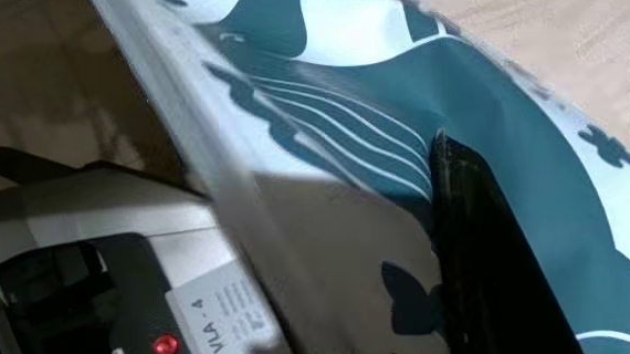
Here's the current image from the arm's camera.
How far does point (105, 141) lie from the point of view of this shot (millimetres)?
Approx. 1101 mm.
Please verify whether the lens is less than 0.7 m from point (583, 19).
Yes.
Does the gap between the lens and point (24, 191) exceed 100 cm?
No.
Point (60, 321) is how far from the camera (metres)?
Approx. 0.832 m.
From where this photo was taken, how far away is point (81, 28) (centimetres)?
Approx. 113.3 cm.
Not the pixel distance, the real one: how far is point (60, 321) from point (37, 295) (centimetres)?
Approx. 4.6 cm.
